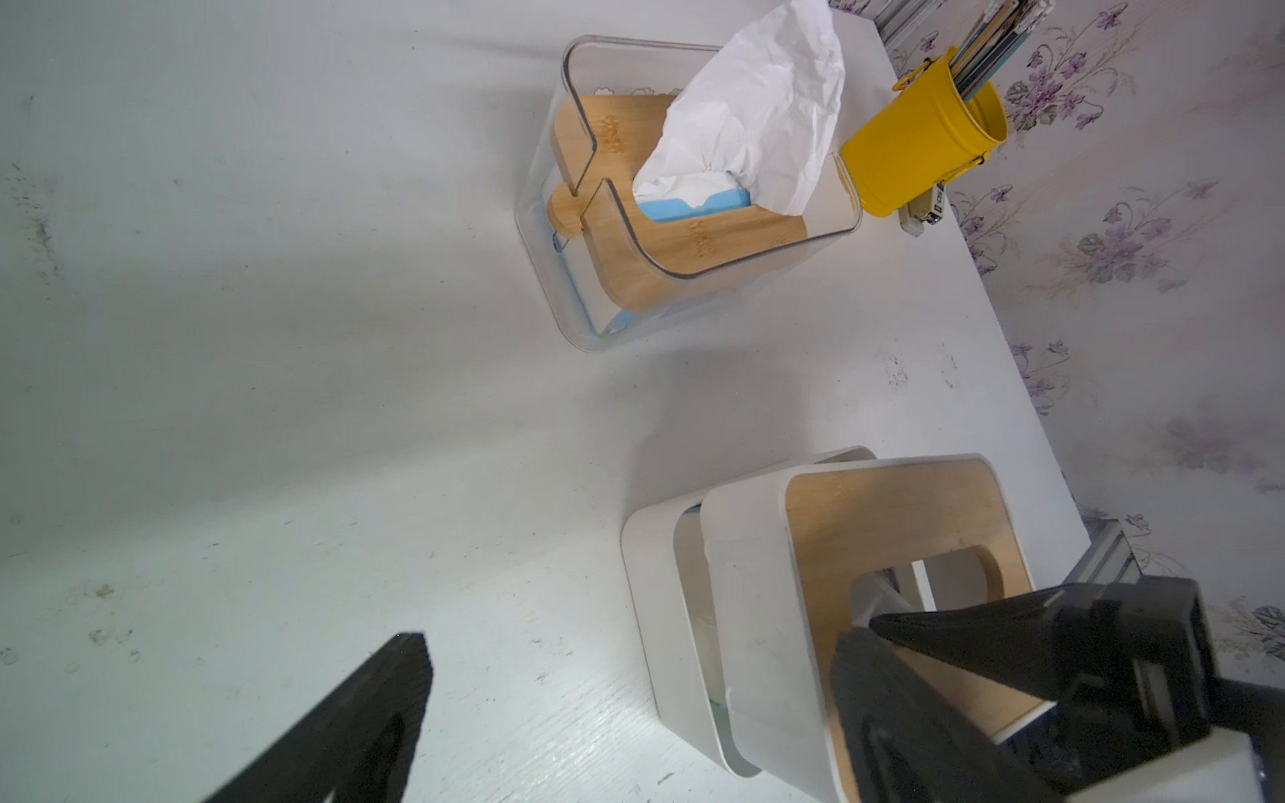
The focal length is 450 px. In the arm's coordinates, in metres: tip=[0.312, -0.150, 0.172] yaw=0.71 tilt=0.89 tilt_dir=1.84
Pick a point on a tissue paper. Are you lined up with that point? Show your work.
Tissue paper: pixel (751, 118)
Going straight down, the gripper lands at: (489, 591)
Error right in the image ≈ 0.107 m
Error up in the image ≈ 0.243 m
Image right, in the arm's axes = (cos(yaw), sin(yaw)) = (cos(0.71), sin(0.71)) = (0.758, 0.652)
Image up, in the arm's axes = (-sin(yaw), cos(yaw)) = (-0.652, 0.758)
Move = error right * image right + error up * image up = 0.107 * (0.758, 0.652) + 0.243 * (-0.652, 0.758) = (-0.077, 0.254) m
New position = tip + move = (0.312, -0.150) + (-0.077, 0.254) = (0.235, 0.104) m
Length of the move = sqrt((-0.077)^2 + 0.254^2) = 0.265 m
Lined up (within 0.02 m)? 0.265 >= 0.02, so no
